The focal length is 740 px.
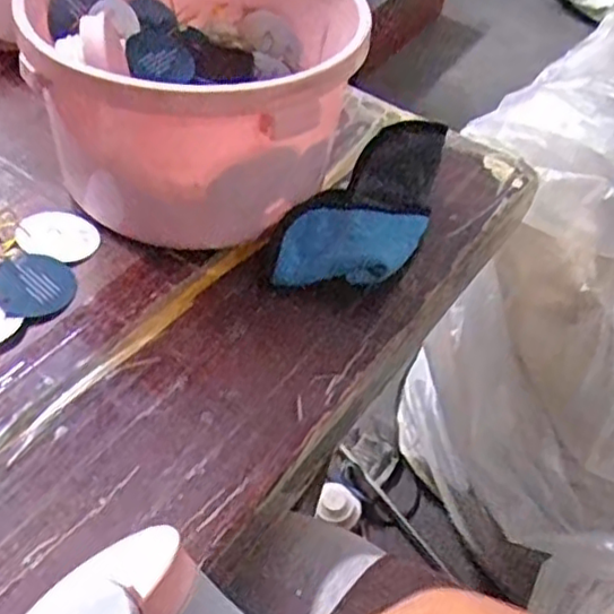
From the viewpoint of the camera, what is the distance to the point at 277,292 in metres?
0.482

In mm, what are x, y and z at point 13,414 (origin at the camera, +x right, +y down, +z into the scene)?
(-163, 59, 398)

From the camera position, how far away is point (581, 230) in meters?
0.669

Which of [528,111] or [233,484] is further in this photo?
[528,111]

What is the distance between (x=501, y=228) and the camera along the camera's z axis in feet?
1.845

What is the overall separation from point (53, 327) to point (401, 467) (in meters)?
0.857

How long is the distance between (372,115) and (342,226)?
19.5 cm

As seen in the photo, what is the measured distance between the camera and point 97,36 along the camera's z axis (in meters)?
0.441

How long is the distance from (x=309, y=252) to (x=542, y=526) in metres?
0.326

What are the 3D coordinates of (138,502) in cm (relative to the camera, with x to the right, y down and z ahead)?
(-8.6, 10.0, 37.1)

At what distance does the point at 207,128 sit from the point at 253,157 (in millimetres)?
38

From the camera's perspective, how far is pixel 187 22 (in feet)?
1.916

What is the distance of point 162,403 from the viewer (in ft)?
1.364

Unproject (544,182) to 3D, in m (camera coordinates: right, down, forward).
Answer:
(0.207, -0.109, 0.658)

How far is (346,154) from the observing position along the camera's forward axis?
61.6 cm

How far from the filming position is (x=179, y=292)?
0.476 m

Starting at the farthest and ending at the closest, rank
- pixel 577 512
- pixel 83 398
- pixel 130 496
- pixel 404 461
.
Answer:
pixel 404 461
pixel 577 512
pixel 83 398
pixel 130 496

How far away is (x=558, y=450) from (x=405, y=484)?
1.667 ft

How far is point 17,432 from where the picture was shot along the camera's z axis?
392 mm

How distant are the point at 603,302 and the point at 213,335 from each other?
36.8cm

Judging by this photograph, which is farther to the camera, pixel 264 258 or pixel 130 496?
pixel 264 258

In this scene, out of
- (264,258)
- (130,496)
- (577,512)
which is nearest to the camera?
(130,496)
